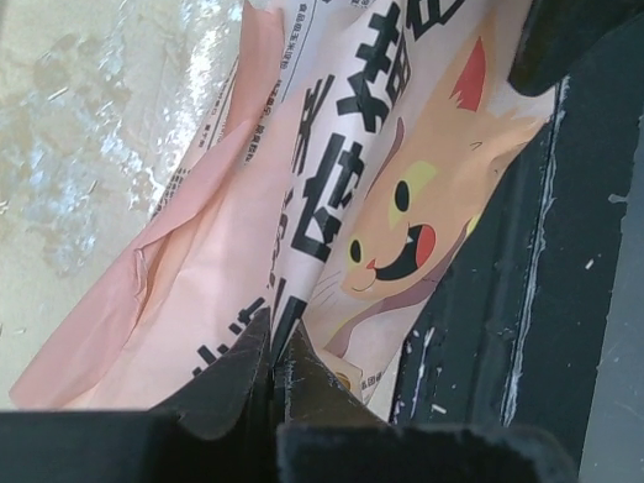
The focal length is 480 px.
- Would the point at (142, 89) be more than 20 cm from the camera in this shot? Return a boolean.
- True
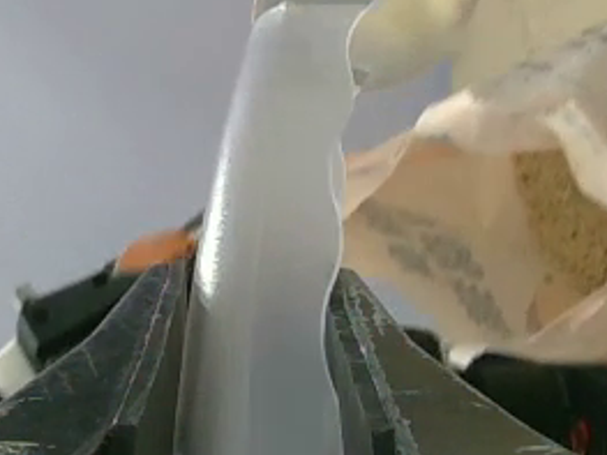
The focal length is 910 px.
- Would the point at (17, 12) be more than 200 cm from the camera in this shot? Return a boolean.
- False
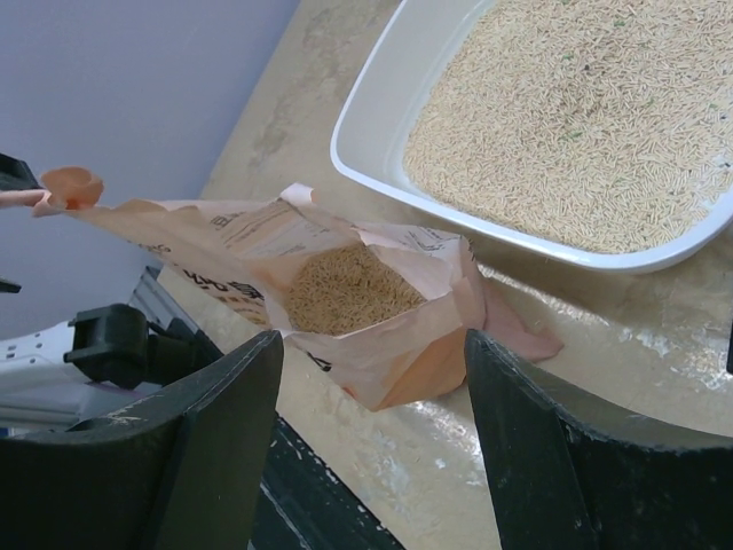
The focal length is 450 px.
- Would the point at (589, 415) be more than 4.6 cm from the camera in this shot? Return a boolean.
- True
